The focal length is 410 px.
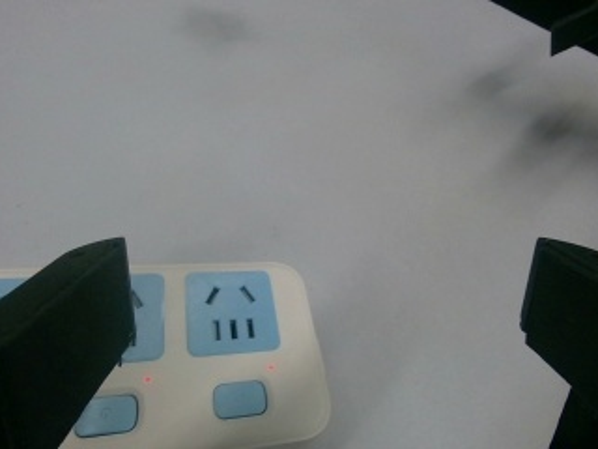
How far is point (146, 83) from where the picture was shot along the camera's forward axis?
0.882ft

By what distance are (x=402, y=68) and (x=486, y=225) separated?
175 mm

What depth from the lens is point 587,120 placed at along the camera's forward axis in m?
0.390

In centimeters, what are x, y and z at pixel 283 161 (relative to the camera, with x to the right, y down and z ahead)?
(-1.0, -4.0, 25.6)

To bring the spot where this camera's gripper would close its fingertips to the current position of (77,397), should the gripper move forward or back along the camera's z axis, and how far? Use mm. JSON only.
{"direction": "back", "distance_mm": 45}

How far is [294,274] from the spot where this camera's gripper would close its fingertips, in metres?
0.063

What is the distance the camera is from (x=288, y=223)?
0.227m

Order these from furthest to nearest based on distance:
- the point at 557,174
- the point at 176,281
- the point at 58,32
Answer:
1. the point at 557,174
2. the point at 58,32
3. the point at 176,281

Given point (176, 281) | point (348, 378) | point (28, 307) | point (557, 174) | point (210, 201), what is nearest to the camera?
point (28, 307)

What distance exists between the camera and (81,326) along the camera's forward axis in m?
0.070

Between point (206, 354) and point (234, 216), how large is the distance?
0.306 feet

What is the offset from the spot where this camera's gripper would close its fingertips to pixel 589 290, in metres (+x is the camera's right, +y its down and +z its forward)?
(0.044, 0.004, -0.042)

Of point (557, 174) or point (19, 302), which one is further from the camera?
point (557, 174)

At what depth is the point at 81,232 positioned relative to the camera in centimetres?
19.3

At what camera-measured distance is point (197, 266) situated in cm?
16.4

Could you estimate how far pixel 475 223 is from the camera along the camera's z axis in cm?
26.5

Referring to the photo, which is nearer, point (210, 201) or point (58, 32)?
point (210, 201)

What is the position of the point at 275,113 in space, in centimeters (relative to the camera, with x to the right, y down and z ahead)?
(-1.7, -7.8, 28.3)

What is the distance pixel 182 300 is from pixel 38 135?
0.145 meters

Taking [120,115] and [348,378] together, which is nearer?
[348,378]

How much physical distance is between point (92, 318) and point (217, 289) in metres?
0.087

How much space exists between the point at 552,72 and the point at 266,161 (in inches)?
14.57

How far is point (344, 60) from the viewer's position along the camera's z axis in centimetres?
34.9

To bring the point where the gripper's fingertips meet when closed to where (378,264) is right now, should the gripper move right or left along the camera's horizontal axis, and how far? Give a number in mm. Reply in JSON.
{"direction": "right", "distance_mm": 37}

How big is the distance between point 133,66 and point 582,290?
288mm

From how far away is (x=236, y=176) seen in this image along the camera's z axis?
0.239 m

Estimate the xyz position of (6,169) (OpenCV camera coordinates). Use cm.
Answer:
(-15.1, -2.8, 20.4)
